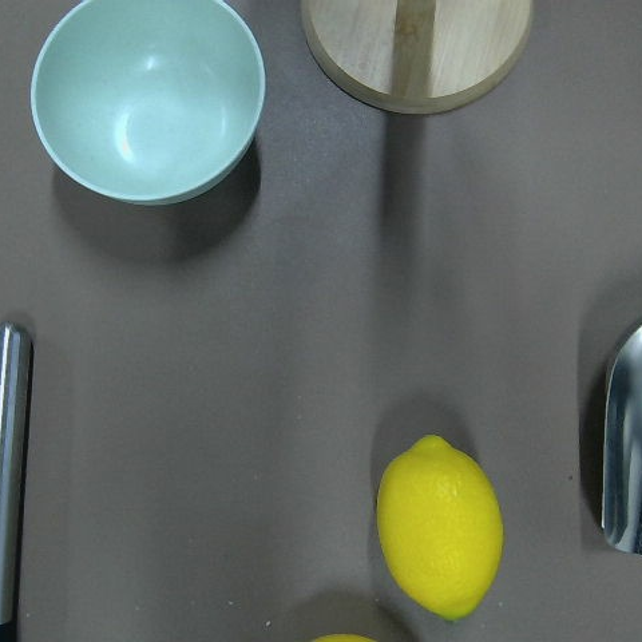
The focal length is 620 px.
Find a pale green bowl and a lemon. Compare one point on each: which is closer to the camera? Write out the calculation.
Pale green bowl: pixel (146, 96), depth ≈ 40.5 cm
Lemon: pixel (440, 531), depth ≈ 30.5 cm
Comparison: 30.5 < 40.5
Closer: lemon
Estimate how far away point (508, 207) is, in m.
0.391
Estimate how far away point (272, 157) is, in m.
0.402
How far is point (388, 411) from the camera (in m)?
0.375
